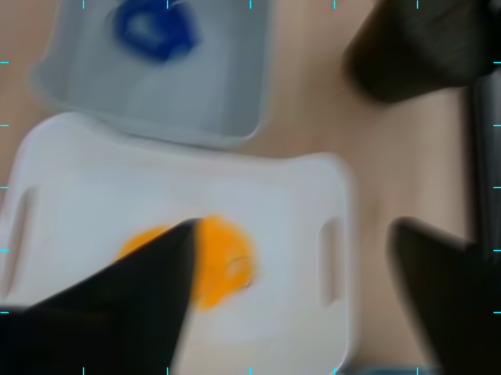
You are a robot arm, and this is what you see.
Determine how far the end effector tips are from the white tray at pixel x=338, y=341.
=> 0.15m
